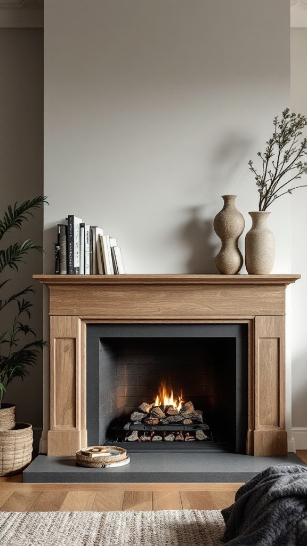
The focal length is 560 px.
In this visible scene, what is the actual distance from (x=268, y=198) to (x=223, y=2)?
50.7 inches

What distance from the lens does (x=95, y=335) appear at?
3.47 metres

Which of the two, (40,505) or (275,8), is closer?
(40,505)

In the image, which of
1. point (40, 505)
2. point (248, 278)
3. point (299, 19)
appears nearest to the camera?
point (40, 505)

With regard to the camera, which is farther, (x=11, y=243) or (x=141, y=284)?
(x=11, y=243)

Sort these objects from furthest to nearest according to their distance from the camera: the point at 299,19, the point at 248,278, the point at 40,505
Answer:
1. the point at 299,19
2. the point at 248,278
3. the point at 40,505

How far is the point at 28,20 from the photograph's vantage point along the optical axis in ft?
13.0

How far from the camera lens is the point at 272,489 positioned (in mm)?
2064

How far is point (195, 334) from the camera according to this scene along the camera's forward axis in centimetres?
346

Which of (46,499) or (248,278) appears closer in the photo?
(46,499)

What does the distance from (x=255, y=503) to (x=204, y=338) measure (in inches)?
59.6

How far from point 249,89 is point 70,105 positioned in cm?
114

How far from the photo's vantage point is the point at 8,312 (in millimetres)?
4004

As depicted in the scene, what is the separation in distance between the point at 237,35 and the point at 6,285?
7.49ft

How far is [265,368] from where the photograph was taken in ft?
11.2

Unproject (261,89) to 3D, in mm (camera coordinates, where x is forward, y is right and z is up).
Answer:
(3574, 690, 1167)

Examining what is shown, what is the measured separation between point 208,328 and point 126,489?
41.6 inches

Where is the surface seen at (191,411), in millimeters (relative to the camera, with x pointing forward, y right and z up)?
(3818, 259, -940)

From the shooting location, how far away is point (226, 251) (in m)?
3.42

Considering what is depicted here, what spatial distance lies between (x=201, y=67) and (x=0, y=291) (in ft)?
6.70

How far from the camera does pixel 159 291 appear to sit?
3.41 m

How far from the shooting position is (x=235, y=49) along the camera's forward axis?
11.7ft

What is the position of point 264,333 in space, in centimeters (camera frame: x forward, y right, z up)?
(343, 68, -37)
